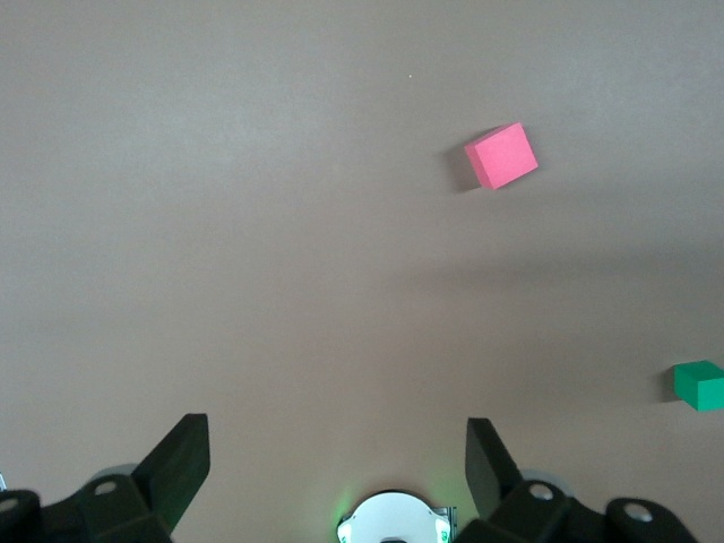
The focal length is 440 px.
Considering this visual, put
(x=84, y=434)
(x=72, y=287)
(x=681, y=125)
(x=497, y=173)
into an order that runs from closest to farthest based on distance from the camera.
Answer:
1. (x=497, y=173)
2. (x=681, y=125)
3. (x=72, y=287)
4. (x=84, y=434)

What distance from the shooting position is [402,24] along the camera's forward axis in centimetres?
54.3

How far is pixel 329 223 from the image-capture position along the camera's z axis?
60.9 centimetres

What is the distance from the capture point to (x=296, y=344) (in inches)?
25.88

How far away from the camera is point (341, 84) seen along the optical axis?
22.12 inches

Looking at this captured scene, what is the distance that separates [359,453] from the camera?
70.5cm

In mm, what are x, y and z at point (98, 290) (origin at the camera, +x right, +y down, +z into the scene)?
(-391, 20, 639)

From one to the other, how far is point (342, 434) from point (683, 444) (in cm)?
54.5

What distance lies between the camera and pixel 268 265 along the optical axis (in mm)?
626

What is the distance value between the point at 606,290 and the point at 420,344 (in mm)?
280

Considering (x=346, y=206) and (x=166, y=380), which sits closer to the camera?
(x=346, y=206)

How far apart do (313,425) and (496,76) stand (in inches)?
22.37

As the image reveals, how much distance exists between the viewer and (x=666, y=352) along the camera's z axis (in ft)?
2.142

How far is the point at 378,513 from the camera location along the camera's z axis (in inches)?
27.77

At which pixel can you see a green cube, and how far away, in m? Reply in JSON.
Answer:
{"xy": [699, 386], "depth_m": 0.612}

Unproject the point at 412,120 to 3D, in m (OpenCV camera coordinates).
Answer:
(0.061, -0.204, 0.572)

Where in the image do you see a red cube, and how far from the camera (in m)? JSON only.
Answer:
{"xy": [500, 154], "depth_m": 0.525}

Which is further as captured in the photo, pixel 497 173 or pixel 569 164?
pixel 569 164

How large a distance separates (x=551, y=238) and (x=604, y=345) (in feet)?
0.622
